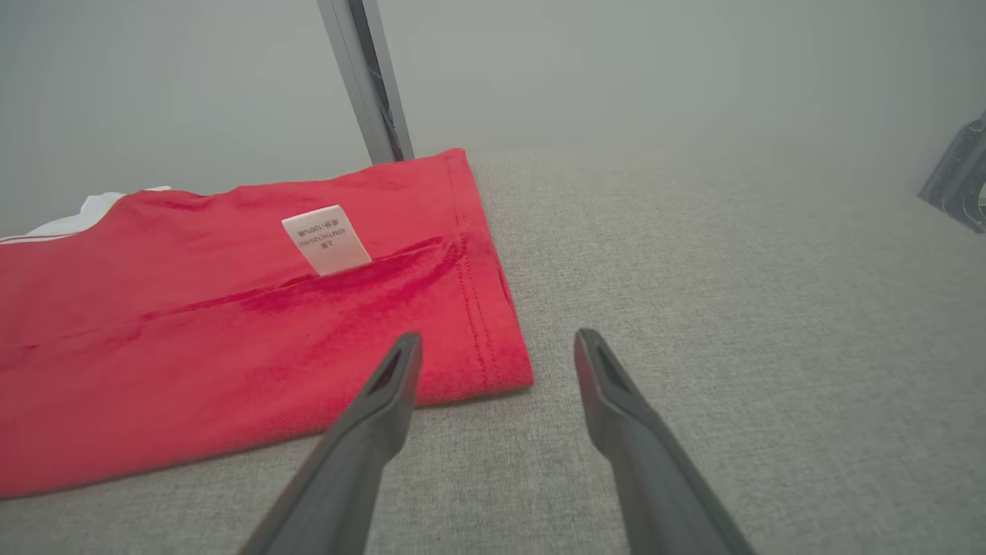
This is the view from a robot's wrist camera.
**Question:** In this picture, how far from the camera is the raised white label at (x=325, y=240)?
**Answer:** 16.4 centimetres

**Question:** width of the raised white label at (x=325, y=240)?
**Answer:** 2.6 centimetres

